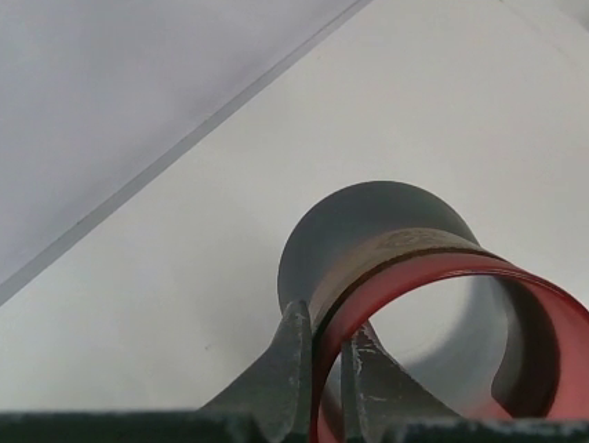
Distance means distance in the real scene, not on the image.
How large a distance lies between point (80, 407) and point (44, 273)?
0.466 ft

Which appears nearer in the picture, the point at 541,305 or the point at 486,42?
the point at 541,305

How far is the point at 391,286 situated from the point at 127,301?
1.476 feet

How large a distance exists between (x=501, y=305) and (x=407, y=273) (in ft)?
0.223

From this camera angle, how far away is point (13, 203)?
50.8 centimetres

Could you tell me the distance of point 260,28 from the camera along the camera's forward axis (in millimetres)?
522

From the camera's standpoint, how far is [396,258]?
0.441ft

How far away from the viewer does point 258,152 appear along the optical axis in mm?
541

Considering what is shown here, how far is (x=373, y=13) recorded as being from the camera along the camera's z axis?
557 mm

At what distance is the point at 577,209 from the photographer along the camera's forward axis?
0.444 metres

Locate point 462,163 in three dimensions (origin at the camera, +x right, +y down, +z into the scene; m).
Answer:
(0.153, -0.053, 0.483)

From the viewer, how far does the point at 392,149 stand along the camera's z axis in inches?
19.91

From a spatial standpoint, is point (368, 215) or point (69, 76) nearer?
point (368, 215)

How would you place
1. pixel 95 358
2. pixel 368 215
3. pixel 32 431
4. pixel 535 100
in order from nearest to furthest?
1. pixel 32 431
2. pixel 368 215
3. pixel 535 100
4. pixel 95 358

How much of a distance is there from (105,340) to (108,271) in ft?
0.222

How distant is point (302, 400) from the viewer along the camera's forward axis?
0.274ft

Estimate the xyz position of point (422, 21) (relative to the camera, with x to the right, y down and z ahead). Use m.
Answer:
(0.129, -0.199, 0.539)

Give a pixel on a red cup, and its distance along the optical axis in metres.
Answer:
(568, 358), 0.135 metres
